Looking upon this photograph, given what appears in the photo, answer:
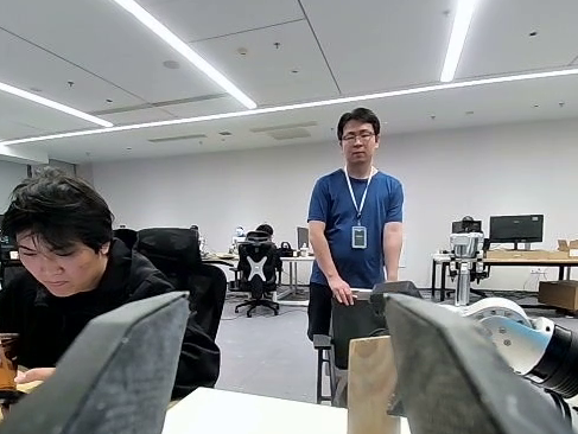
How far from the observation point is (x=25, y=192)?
689 millimetres

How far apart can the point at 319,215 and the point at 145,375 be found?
156.7 cm

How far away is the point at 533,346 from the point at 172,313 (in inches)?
14.44

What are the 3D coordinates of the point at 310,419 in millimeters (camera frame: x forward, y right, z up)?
(585, 38, -351)

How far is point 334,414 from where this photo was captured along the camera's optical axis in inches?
23.80

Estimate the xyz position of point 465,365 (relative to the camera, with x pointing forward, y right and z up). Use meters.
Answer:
(0.061, 0.031, -0.026)

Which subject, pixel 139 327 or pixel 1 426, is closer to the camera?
pixel 1 426

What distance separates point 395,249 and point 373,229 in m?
0.129

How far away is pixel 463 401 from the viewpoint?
0.194 feet

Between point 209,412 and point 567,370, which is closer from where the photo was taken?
point 567,370

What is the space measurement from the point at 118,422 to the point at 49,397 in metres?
0.013

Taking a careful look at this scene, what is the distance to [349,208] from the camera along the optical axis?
1.588 m

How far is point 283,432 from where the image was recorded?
0.545 m

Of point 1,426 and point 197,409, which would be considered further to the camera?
point 197,409

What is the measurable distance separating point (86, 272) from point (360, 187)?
3.777 feet

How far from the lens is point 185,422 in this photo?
56.9 centimetres

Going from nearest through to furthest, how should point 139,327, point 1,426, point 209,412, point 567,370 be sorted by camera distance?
point 1,426, point 139,327, point 567,370, point 209,412

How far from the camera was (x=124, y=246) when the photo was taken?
0.866 meters

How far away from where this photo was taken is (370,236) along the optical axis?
1.563 meters

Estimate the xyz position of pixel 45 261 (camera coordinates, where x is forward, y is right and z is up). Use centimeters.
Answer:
(69.6, -48.7, -8.9)

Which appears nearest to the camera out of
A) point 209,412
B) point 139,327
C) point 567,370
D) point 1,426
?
point 1,426

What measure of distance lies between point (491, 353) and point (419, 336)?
1.5 cm

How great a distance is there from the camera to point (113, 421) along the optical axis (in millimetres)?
57
